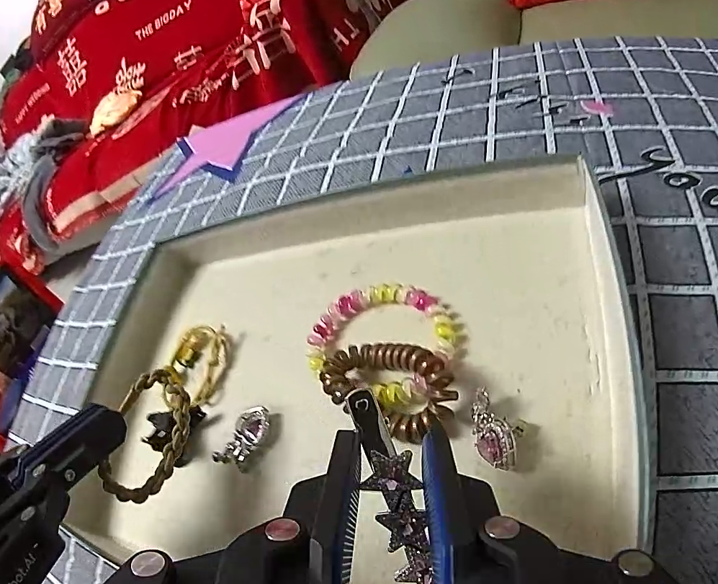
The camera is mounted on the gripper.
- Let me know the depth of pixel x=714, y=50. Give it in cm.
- ~24.5 cm
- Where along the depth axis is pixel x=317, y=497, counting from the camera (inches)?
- ~3.5 in
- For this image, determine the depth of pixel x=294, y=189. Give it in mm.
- ~324 mm
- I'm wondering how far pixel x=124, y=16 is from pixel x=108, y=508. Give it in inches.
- ~72.6 in
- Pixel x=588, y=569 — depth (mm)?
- ~61 mm
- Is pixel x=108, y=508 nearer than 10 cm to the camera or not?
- No
